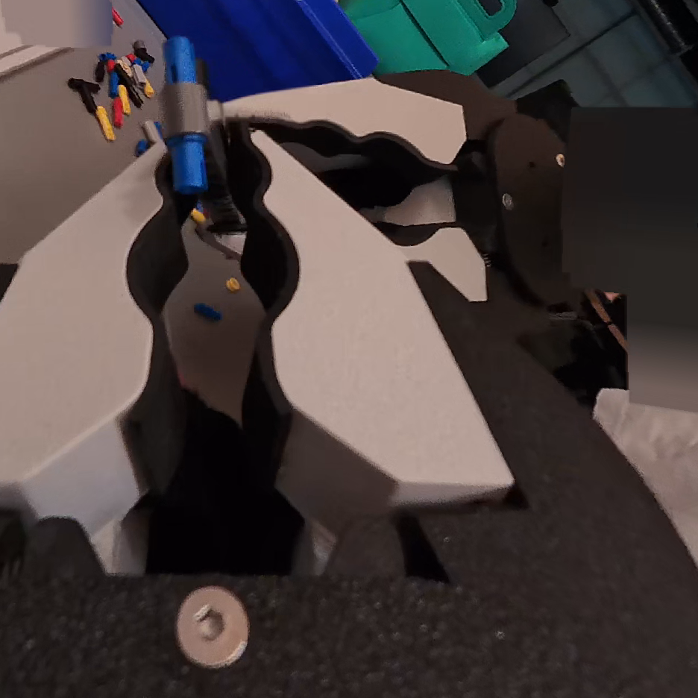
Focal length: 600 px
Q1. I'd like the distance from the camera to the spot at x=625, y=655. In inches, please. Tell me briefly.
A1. The z-distance from the camera to the spot at x=625, y=655 is 2.6 in.

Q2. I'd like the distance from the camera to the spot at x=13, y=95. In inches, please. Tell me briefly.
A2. The z-distance from the camera to the spot at x=13, y=95 is 9.5 in.

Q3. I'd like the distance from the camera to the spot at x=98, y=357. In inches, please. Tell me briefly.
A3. The z-distance from the camera to the spot at x=98, y=357 is 3.0 in.

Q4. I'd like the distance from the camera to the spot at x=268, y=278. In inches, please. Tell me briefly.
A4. The z-distance from the camera to the spot at x=268, y=278 is 4.1 in.

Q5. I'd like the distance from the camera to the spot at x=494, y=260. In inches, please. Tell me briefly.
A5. The z-distance from the camera to the spot at x=494, y=260 is 9.0 in.

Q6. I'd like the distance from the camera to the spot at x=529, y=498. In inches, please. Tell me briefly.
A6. The z-distance from the camera to the spot at x=529, y=498 is 2.9 in.

